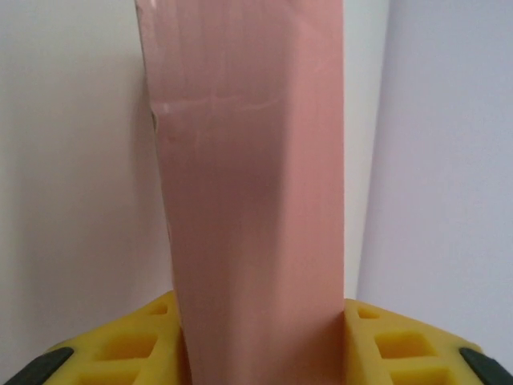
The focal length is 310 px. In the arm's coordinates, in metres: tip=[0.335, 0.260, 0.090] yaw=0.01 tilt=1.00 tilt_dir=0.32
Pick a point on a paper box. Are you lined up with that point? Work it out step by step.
Paper box: pixel (248, 200)
Going straight down, the gripper lands at: (106, 252)
Error right in the image ≈ -0.022 m (measured parallel to the ground, though from here the point appears right of the landing spot)
Error up in the image ≈ 0.039 m
Image right, in the arm's axes = (cos(yaw), sin(yaw)) = (cos(0.01), sin(0.01)) = (1.000, 0.010)
Image up, in the arm's axes = (-sin(yaw), cos(yaw)) = (-0.010, 1.000)
Move = error right × image right + error up × image up = -0.022 × (1.000, 0.010) + 0.039 × (-0.010, 1.000) = (-0.022, 0.039) m
Target = tip + move = (0.335, 0.260) + (-0.022, 0.039) = (0.313, 0.299) m
Distance to move = √((-0.022)² + 0.039²) = 0.045 m
Lined up (within 0.02 m)? 0.045 ≥ 0.02, so no
